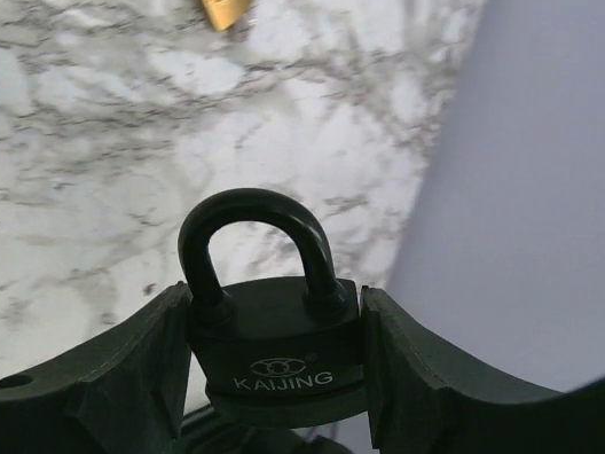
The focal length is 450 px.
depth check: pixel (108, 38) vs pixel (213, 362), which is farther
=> pixel (108, 38)
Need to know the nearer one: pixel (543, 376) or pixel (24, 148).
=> pixel (24, 148)
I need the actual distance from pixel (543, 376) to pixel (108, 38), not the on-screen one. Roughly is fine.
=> 65 cm
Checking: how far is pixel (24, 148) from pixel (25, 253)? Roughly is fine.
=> 6 cm
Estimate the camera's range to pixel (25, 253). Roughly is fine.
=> 24 cm
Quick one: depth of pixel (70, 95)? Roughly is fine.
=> 23 cm
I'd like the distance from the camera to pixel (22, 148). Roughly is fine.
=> 22 cm
